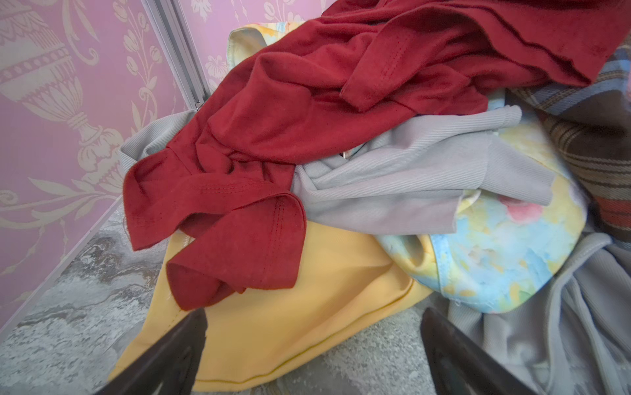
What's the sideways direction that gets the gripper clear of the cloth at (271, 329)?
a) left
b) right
b)
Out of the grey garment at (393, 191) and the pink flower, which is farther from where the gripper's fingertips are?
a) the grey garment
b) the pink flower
b)
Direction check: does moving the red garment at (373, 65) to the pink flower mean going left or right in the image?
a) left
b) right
b)
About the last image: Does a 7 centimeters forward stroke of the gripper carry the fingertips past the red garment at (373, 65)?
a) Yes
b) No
b)
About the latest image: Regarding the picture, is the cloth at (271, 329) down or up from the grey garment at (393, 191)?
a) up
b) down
b)
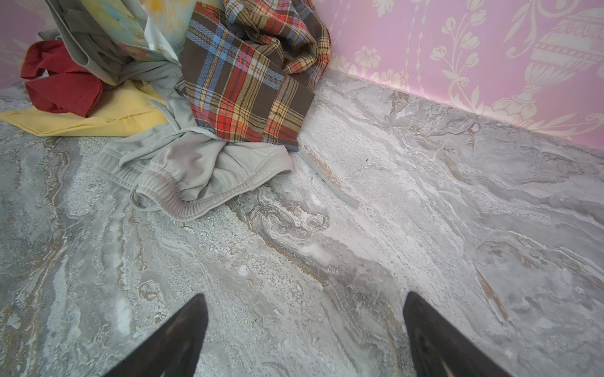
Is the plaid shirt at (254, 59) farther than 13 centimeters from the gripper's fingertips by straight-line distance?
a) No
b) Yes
b)
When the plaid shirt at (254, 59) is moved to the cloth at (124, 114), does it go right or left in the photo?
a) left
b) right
a)
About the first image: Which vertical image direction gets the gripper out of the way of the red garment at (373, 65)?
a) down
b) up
a)
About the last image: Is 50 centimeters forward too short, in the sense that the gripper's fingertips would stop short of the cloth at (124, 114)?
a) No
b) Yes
a)
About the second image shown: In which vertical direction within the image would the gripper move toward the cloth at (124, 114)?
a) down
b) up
b)
